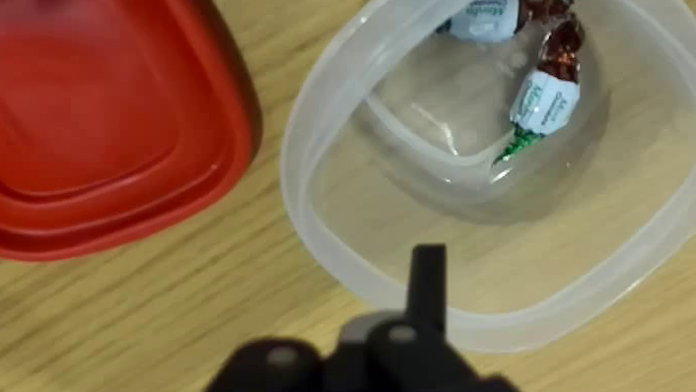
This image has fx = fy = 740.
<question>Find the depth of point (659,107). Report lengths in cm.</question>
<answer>approximately 27.9cm</answer>
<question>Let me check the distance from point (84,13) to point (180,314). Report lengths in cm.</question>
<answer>approximately 13.1cm</answer>
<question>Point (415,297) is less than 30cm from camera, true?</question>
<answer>yes</answer>
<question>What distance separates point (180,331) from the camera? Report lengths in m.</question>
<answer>approximately 0.321m</answer>
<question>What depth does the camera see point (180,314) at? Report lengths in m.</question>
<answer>approximately 0.315m</answer>
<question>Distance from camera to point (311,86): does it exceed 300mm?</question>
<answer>no</answer>
